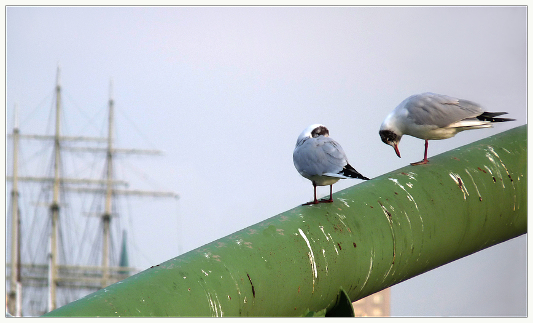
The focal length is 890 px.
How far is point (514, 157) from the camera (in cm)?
243.5
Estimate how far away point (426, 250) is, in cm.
221.7
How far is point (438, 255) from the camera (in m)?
2.239
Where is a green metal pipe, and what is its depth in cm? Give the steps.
Location: (340, 243)
Endpoints: (49, 314), (524, 184)
Apparent size = √((524 - 49)² + (314 - 184)²) = 492 px
Actual size ≈ 118.0 cm
Depth = focal length × actual size / apparent size = 890 × 118.0 / 492 = 213.5 cm
